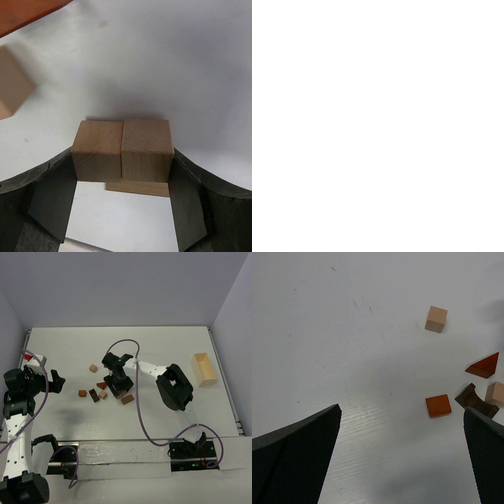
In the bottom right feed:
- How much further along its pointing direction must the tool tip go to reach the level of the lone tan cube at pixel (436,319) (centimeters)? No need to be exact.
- 23 cm
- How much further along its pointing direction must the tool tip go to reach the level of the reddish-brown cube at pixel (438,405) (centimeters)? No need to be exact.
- 11 cm
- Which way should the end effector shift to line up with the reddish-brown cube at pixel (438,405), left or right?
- Right
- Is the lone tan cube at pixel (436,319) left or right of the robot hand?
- Right
